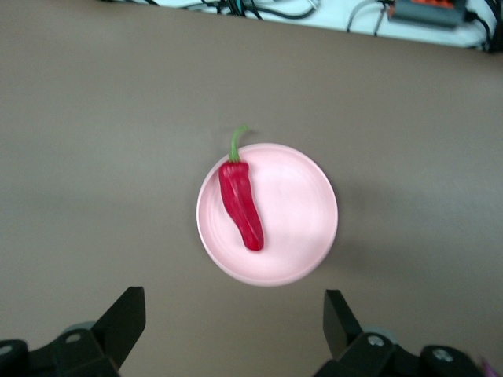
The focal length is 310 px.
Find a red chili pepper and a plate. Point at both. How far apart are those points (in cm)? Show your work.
Red chili pepper: pixel (233, 173), depth ≈ 41.1 cm
Plate: pixel (294, 196), depth ≈ 44.5 cm
Gap across the image ≈ 9.3 cm
Depth gap = 44.5 - 41.1 = 3.4 cm
Total distance = √(gap across the image² + depth gap²) = √(9.3² + 3.4²) = 9.9 cm
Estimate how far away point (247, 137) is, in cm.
45.2
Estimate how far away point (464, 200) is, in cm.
43.4
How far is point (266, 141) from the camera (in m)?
0.450
